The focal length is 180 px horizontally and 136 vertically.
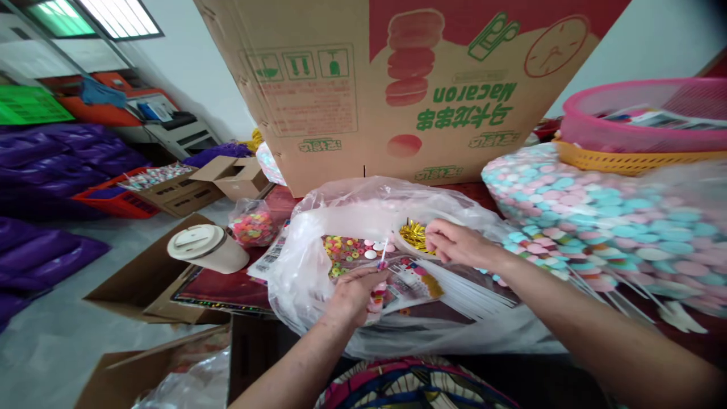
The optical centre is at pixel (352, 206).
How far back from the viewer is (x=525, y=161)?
478mm

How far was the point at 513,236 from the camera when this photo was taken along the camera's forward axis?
398mm

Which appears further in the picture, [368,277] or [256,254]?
[256,254]

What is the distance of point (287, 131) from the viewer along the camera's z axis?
1.404 feet

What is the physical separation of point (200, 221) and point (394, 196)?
0.936 meters

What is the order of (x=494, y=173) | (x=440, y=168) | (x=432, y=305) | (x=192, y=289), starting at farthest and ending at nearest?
1. (x=440, y=168)
2. (x=494, y=173)
3. (x=192, y=289)
4. (x=432, y=305)

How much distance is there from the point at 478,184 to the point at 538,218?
29.2 cm

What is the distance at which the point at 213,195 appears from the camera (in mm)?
1585

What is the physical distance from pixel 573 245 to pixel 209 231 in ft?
2.244

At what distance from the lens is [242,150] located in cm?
186.8

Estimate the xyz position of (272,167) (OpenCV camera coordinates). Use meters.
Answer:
(-0.271, -0.175, 0.609)

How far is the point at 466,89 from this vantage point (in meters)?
0.394

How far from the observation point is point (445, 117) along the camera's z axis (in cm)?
44.2

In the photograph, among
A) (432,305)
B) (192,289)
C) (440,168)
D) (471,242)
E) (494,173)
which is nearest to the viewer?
(471,242)

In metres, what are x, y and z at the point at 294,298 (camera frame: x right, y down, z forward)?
(-0.083, 0.173, 0.258)

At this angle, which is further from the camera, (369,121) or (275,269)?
(369,121)

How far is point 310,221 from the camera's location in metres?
0.278

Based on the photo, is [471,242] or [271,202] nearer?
[471,242]

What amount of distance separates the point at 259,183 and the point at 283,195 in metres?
0.856

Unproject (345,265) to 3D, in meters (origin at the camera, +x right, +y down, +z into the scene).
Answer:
(-0.018, 0.172, 0.403)

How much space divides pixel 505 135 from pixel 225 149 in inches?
86.97

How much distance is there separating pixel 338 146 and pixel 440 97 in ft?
0.878

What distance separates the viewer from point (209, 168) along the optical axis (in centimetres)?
142.6
